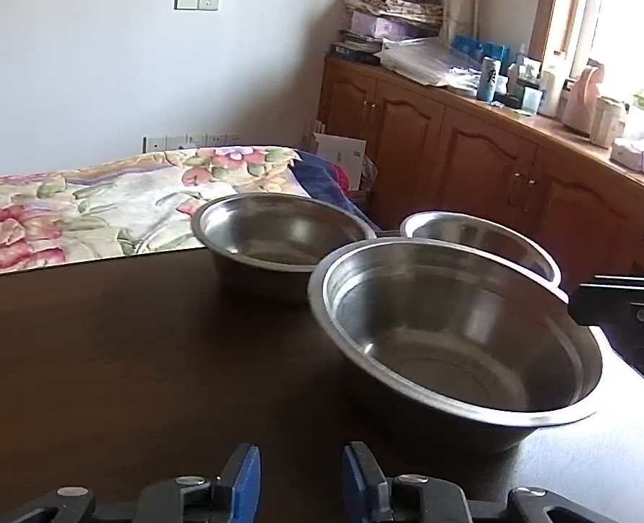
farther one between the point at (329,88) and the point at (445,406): the point at (329,88)
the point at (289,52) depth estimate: 2.18 meters
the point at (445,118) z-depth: 1.71 meters
